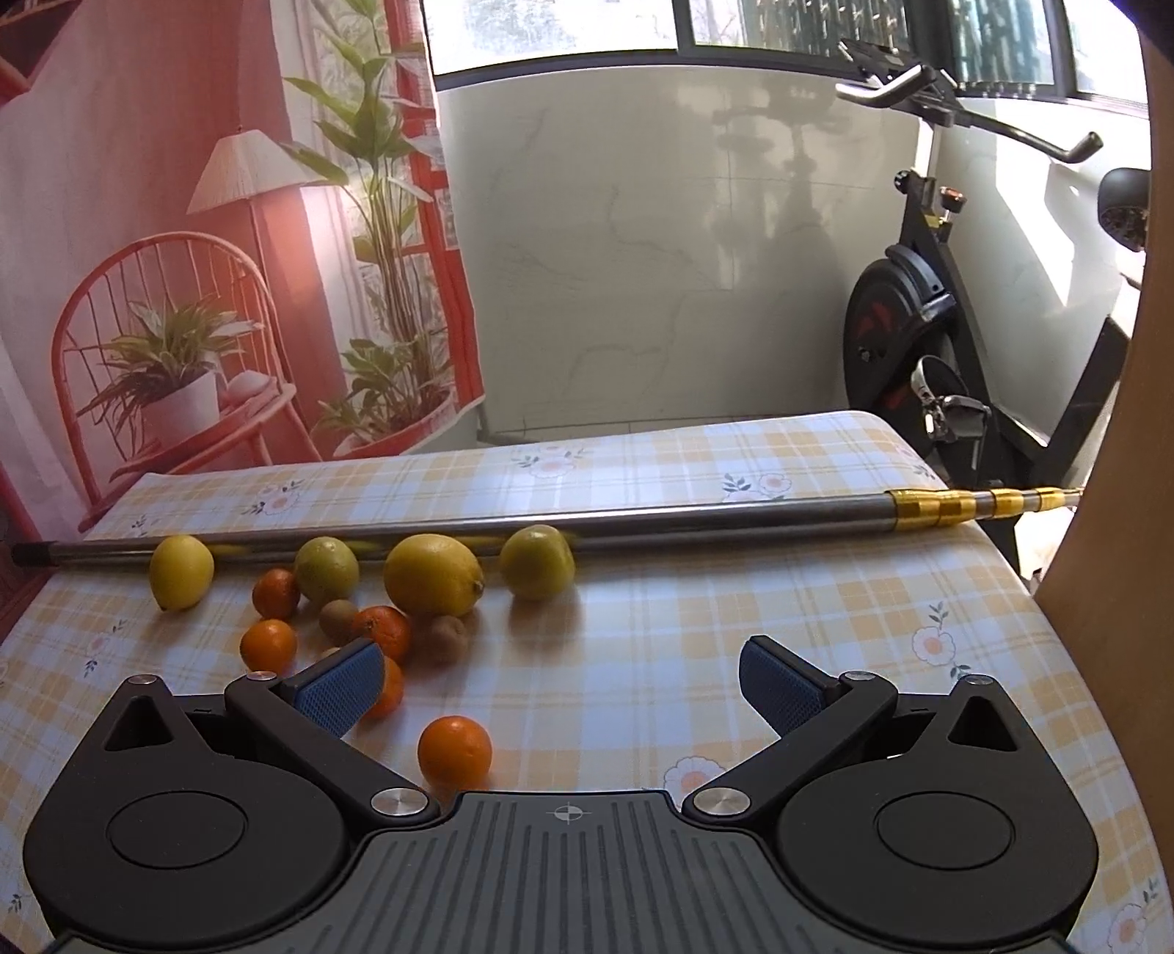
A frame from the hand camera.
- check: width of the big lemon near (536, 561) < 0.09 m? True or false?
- true
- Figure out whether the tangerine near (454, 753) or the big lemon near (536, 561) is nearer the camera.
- the tangerine
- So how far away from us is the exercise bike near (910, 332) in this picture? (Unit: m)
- about 0.859 m
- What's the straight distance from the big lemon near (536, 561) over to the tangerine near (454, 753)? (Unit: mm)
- about 128 mm
